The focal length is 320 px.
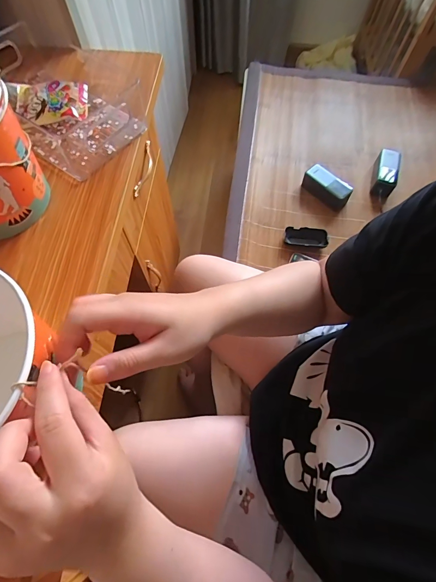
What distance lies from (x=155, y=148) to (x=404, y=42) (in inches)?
46.38

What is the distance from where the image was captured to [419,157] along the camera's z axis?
101.7 cm

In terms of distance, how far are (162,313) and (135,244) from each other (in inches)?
14.91

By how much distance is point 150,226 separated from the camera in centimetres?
73.7

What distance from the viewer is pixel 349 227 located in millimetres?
854

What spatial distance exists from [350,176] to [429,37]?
65.4 centimetres

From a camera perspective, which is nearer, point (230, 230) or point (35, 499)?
point (35, 499)

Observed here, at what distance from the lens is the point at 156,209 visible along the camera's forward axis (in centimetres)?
75.5

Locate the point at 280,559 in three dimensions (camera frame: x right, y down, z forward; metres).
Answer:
(0.082, 0.354, 0.423)

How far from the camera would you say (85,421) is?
21.9 centimetres

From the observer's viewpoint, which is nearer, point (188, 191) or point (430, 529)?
point (430, 529)

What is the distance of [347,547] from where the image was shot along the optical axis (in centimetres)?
24.8

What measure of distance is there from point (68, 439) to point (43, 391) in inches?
1.34

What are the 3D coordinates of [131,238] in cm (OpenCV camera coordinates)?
(-15.9, -9.5, 58.8)

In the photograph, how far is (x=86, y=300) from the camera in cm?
26.7

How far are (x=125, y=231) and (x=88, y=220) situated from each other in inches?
4.92

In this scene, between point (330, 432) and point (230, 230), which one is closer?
point (330, 432)

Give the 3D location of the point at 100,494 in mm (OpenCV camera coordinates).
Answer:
(-68, 117, 185)

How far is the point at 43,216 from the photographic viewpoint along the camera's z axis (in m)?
0.434

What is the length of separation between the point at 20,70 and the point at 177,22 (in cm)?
80.6

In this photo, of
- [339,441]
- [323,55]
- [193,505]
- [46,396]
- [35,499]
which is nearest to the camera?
[35,499]

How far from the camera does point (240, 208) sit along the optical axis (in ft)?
2.810

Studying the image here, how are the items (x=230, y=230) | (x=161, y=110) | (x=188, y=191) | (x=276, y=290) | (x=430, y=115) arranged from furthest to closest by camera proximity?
(x=188, y=191) → (x=161, y=110) → (x=430, y=115) → (x=230, y=230) → (x=276, y=290)
